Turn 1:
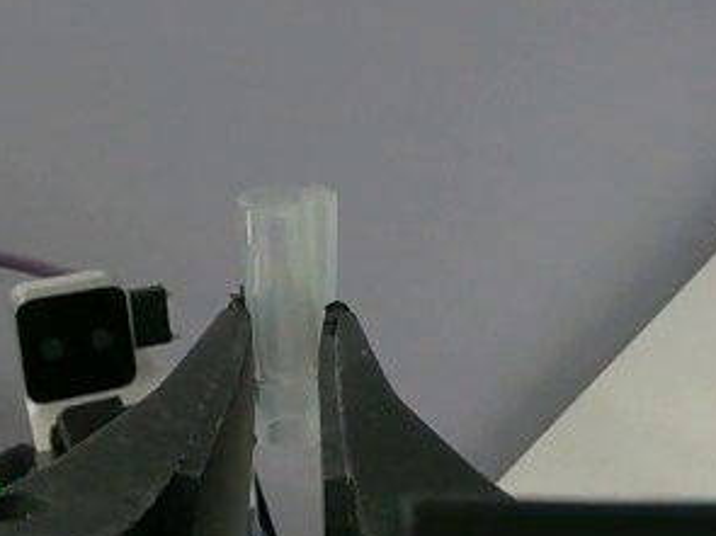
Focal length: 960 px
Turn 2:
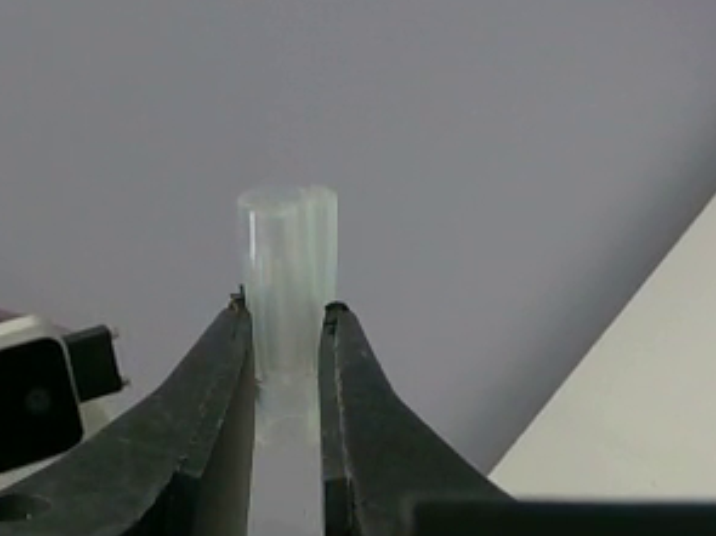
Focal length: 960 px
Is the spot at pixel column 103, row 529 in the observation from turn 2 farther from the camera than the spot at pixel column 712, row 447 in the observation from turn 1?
No.
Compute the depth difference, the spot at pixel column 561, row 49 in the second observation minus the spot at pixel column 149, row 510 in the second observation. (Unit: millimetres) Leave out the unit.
786
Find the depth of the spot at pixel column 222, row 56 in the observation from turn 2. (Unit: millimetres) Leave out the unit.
762
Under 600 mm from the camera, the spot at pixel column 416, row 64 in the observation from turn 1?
No.
